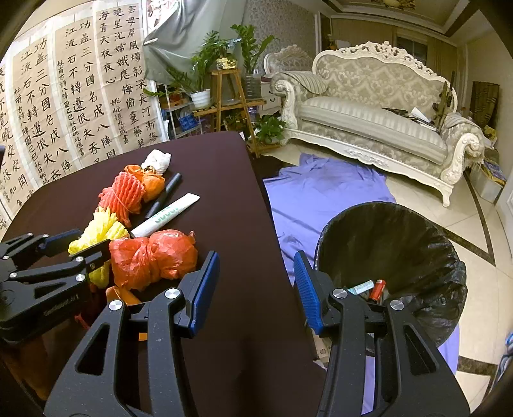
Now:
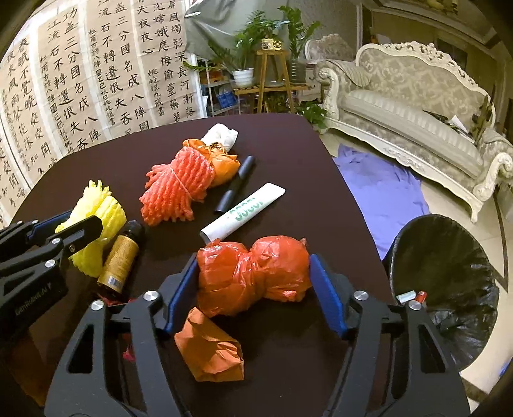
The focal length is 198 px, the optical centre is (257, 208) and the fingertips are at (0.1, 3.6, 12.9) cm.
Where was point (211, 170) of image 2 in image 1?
[142, 188]
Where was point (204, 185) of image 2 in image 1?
[135, 199]
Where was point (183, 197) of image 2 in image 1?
[122, 210]
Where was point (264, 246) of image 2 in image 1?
[154, 237]
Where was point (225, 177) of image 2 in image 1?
[154, 192]
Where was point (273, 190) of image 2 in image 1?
[190, 198]
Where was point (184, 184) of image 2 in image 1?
[121, 200]
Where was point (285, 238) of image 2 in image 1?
[171, 231]
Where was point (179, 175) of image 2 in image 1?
[117, 193]
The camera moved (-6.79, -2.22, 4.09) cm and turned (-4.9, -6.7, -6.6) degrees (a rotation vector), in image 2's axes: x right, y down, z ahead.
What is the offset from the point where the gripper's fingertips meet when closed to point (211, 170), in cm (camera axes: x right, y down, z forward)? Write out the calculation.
Same point in image 1: (142, 188)
Lens distortion: too large to triangulate
Depth: about 18.1 cm
Right of the camera = (x - centre x) * depth / focal length = (211 - 257) * 18.1 / 198 = -4.2 cm
Down from the camera = (y - centre y) * depth / focal length = (170 - 208) * 18.1 / 198 = -3.5 cm
Offset = (right, down, depth) - fingertips = (-4.2, -3.5, 18.1) - (0.1, 3.6, 12.9) = (-4.3, -7.1, 5.2) cm
Between the fingers? no
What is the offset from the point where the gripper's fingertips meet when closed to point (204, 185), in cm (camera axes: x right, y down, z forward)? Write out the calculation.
Same point in image 1: (135, 199)
Lens distortion: too large to triangulate
Depth: about 17.3 cm
Right of the camera: about -4.8 cm
Down from the camera: about -2.1 cm
Offset = (right, down, depth) - fingertips = (-4.8, -2.1, 17.3) - (0.1, 3.6, 12.9) = (-4.9, -5.7, 4.4) cm
Between the fingers? no
